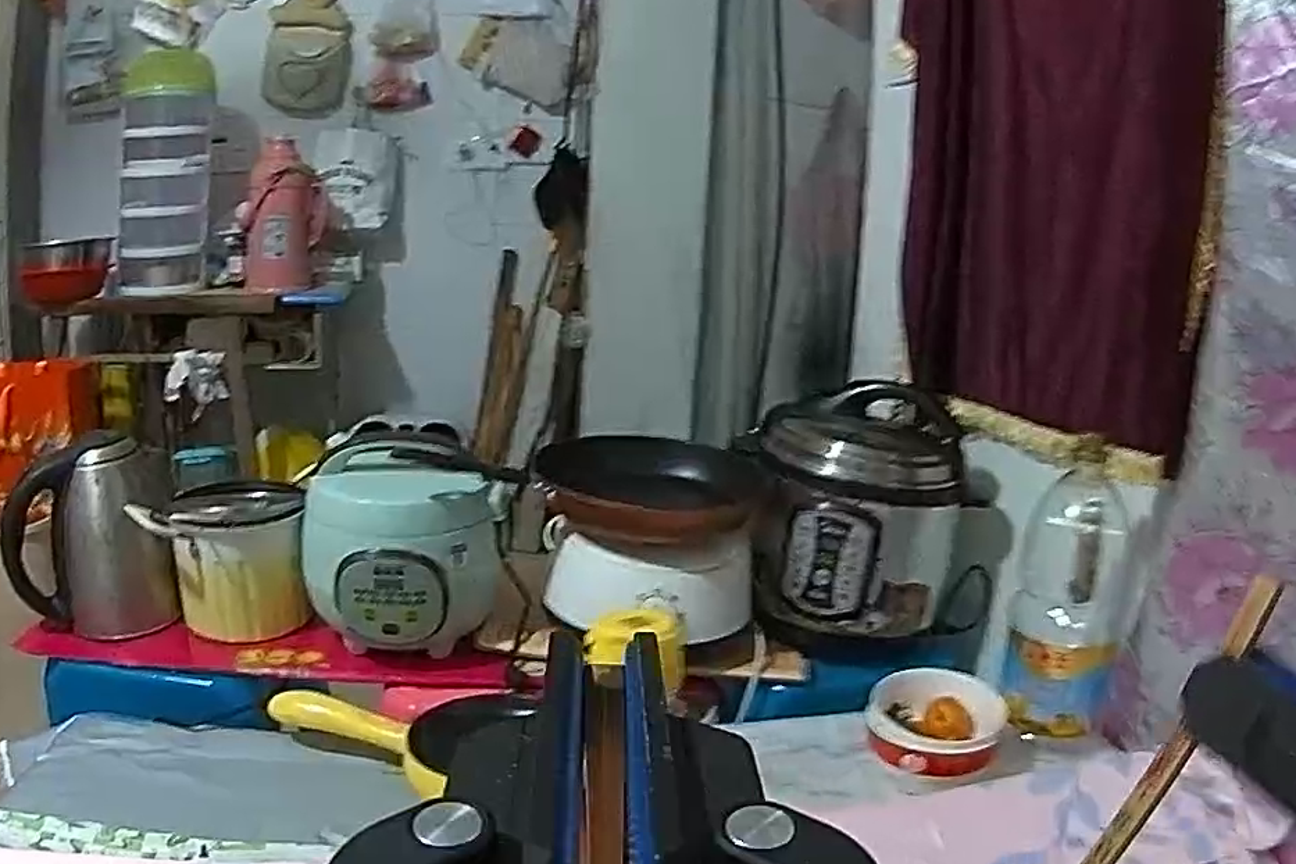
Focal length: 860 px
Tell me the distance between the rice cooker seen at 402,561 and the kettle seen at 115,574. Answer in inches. The distance is about 13.6 in.
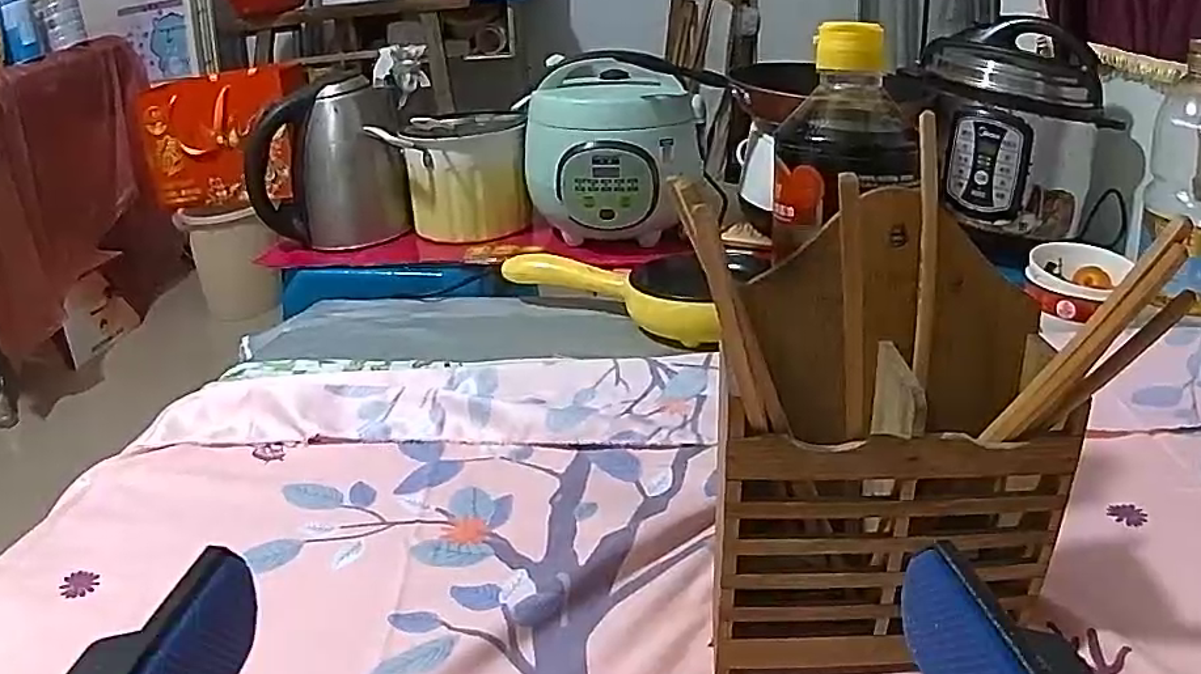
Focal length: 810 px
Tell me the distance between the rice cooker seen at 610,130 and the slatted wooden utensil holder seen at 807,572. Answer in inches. The distance is about 26.4 in.
